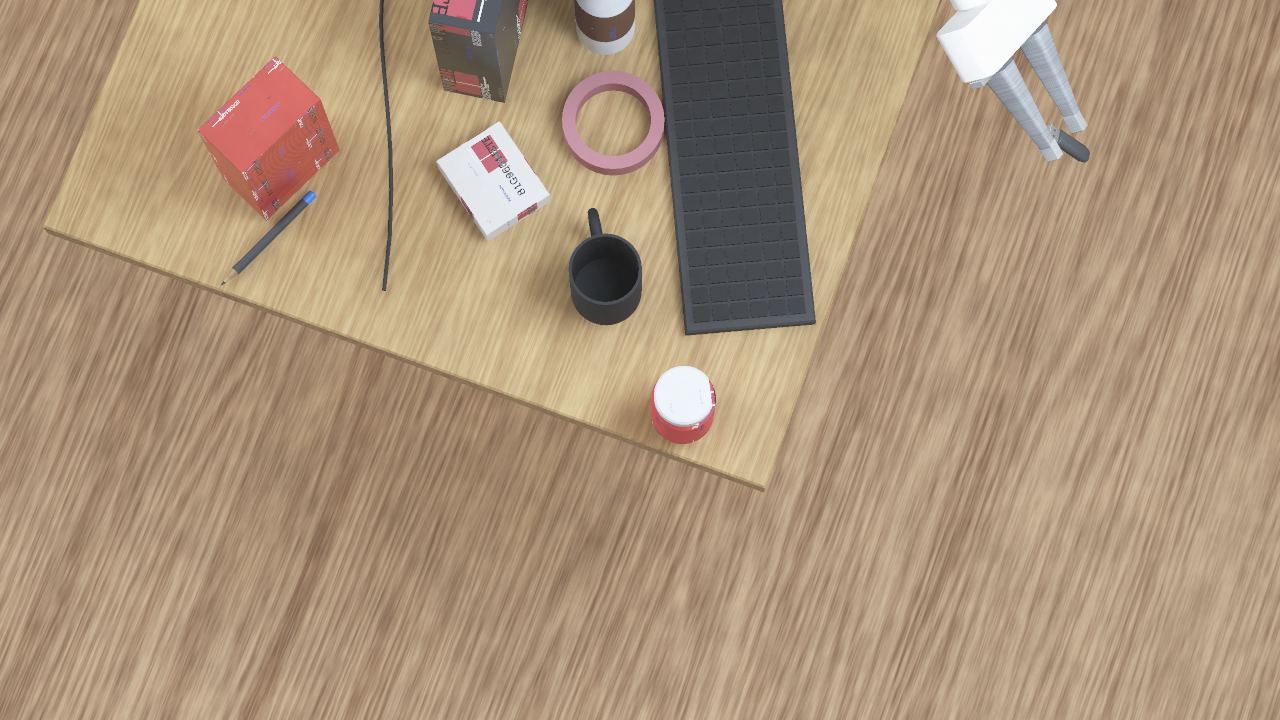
depth at the keyboard seen at 734,165: 2.8 m.
lens-to-box seen at 270,138 distance: 2.6 m.
straight-line distance the box seen at 270,138 to the keyboard seen at 734,165: 0.5 m.
distance camera to the pen seen at 270,236: 2.7 m.
the spot at pixel 998,586 distance from lens: 3.4 m.
camera range to the spot at pixel 100,383: 3.5 m.
sensor-to-spot at pixel 569,362 distance: 2.7 m.
camera range to the spot at pixel 798,534: 3.4 m.
